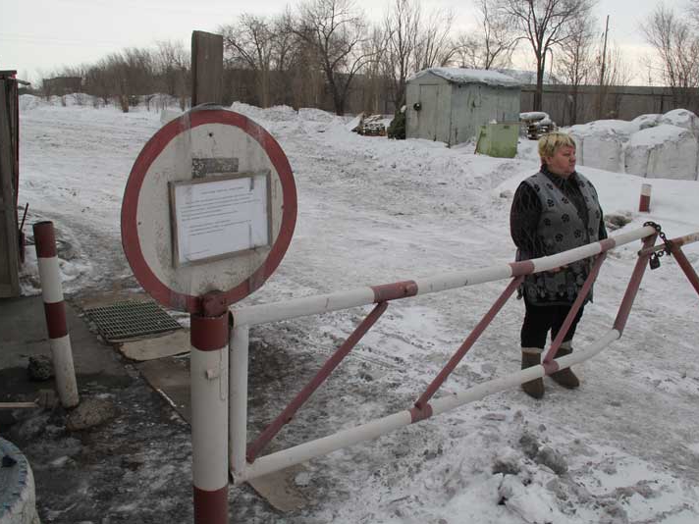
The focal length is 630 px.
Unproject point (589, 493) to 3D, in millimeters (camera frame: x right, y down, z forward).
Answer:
(1069, 1030, 2812)

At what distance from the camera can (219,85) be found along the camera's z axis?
200 centimetres

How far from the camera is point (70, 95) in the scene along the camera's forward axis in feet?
168

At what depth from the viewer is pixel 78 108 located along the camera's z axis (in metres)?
38.1

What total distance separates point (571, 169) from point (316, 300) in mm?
2420

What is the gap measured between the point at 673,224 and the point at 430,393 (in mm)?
7517

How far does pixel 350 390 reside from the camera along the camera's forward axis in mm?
3937

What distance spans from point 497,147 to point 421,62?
67.0 feet

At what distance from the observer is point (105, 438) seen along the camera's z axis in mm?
3351

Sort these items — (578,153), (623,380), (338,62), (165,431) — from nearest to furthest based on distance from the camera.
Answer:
1. (165,431)
2. (623,380)
3. (578,153)
4. (338,62)

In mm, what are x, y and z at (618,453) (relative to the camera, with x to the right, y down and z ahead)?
(1365, 976, 3211)

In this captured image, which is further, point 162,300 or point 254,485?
point 254,485

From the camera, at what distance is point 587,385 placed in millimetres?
4163

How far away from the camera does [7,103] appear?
5.42 m

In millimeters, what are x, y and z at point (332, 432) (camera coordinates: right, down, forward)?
(-94, 929, 3443)

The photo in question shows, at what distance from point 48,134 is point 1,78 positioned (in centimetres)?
1602

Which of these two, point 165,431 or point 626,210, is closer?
point 165,431

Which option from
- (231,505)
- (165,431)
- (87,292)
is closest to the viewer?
(231,505)

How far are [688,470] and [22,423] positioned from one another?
3.52 meters

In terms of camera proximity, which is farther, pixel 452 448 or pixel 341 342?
pixel 341 342

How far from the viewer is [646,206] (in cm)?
935

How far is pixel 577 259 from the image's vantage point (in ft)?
10.6

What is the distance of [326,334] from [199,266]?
2992mm
